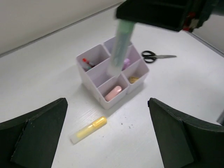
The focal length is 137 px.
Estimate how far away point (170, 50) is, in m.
0.618
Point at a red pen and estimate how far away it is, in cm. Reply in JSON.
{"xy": [88, 62], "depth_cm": 41.1}
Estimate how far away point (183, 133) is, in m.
0.079
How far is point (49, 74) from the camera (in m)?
0.503
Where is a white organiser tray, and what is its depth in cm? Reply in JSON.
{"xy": [91, 82], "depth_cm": 38.6}
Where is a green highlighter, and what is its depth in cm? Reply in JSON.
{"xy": [120, 47], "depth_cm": 20.8}
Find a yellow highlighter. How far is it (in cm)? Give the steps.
Position in the image: (88, 130)
Edge pixels: (71, 141), (106, 118)
Span in the image = sqrt((106 - 71)**2 + (141 - 118)**2) = 42 px
True span ~ 12.1 cm
Depth = focal length * true span / span in the image = 137 * 12.1 / 42 = 39.5 cm
